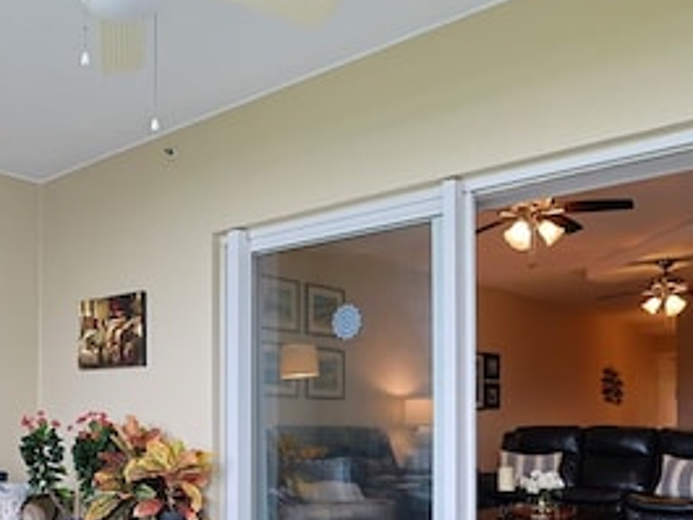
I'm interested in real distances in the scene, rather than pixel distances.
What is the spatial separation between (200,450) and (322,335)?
90cm

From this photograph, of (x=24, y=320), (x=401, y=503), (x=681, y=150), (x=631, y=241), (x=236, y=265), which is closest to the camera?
(x=681, y=150)

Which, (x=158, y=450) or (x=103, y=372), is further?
(x=103, y=372)

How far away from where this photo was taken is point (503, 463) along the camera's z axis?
7.53 metres

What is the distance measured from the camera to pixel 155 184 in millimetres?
4686

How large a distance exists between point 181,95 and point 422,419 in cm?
194

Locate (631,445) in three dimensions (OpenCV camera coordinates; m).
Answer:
(2.32, 1.56, 7.28)

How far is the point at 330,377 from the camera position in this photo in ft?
12.9

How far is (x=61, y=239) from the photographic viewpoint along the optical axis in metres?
5.22

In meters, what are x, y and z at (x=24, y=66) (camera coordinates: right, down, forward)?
(-1.44, -0.86, 3.68)

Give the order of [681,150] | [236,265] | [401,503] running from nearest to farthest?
[681,150]
[401,503]
[236,265]

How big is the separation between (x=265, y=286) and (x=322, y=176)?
2.29 feet

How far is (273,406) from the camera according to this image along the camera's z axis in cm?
416

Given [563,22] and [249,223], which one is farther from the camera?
[249,223]

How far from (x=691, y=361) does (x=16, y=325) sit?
7.65m

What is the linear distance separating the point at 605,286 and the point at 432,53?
19.2ft

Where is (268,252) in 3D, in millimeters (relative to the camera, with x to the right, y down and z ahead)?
(-410, -33, 4278)

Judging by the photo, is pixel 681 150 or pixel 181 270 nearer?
pixel 681 150

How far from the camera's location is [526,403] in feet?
30.3

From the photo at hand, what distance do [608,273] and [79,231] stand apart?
4.98m

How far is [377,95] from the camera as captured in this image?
3.77m

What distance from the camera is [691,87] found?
2943mm

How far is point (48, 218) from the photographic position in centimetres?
535
